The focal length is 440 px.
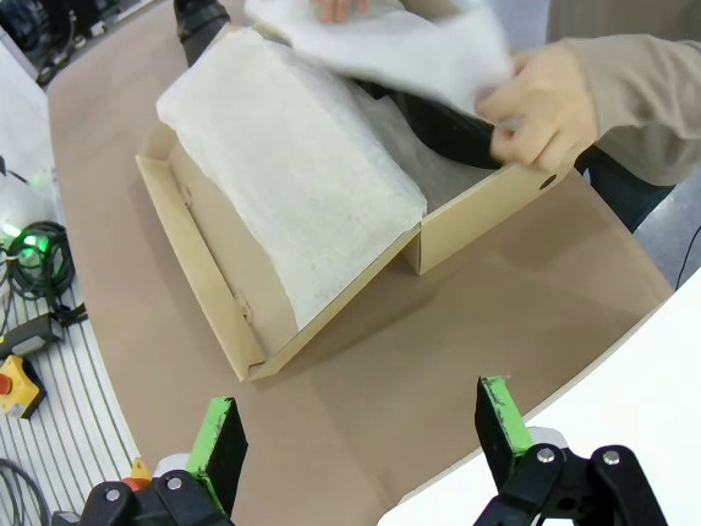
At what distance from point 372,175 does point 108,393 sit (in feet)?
1.72

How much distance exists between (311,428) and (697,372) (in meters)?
0.34

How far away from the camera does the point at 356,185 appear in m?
0.38

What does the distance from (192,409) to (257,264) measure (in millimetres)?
172

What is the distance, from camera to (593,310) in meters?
0.41

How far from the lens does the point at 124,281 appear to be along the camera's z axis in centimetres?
50.0

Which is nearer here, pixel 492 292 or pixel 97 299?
pixel 492 292

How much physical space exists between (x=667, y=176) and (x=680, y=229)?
998 millimetres

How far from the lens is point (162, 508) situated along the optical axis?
0.283 ft

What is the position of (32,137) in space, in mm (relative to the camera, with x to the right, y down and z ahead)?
(-1407, -562, 1549)

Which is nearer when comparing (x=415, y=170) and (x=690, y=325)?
(x=690, y=325)

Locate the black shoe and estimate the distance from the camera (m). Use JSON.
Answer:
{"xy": [444, 135], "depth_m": 0.458}

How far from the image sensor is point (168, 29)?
2.265 feet

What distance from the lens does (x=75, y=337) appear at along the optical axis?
0.64 m

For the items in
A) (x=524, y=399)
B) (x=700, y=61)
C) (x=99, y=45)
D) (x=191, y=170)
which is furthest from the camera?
(x=99, y=45)

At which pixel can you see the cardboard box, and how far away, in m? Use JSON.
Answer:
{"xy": [481, 213], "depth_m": 0.408}

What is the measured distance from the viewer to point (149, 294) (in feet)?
1.60

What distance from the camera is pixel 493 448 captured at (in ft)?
0.37

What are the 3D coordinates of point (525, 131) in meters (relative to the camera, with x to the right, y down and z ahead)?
(0.123, -0.094, 0.287)
